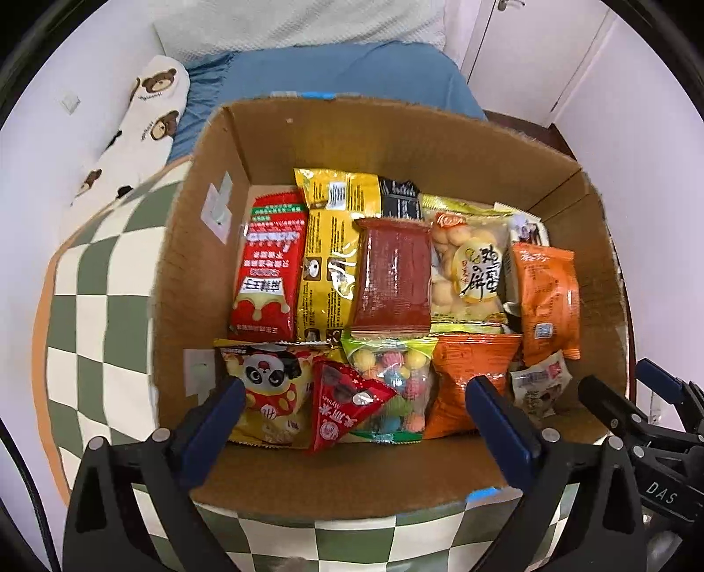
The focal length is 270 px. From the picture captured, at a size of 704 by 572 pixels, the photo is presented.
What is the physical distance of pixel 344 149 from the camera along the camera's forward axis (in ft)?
0.644

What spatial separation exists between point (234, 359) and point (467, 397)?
15.1 centimetres

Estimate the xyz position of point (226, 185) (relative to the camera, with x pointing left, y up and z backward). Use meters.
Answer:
(0.101, 0.089, -0.184)

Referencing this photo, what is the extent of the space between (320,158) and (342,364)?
16.5 cm

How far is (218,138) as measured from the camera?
150 millimetres

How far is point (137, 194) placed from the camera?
0.874 feet

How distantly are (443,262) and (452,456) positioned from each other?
0.158 m

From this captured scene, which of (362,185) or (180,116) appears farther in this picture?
(180,116)

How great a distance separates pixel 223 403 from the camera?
0.086 metres

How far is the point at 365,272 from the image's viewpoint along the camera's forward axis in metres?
0.185

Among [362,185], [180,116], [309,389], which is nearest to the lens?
[309,389]

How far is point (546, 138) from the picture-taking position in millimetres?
1399

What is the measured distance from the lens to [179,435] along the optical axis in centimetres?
6.4

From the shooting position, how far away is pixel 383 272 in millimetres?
187

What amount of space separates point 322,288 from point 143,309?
18.2 centimetres

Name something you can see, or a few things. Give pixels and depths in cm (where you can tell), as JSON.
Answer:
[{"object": "checkered tabletop", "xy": [94, 281]}, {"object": "brown cardboard box", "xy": [200, 273], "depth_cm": 15.9}, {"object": "red triangular foil packet", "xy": [341, 411], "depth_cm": 15.5}]

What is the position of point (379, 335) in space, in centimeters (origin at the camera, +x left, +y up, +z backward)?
(-1.8, -2.7, -19.1)
